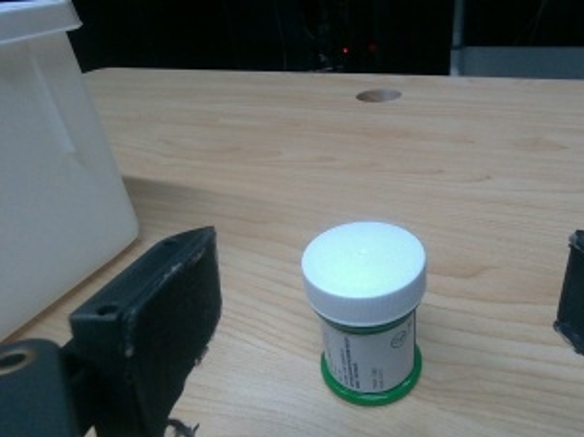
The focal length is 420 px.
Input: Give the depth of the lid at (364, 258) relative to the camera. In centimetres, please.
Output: 13 cm
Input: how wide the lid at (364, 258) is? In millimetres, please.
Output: 37 mm
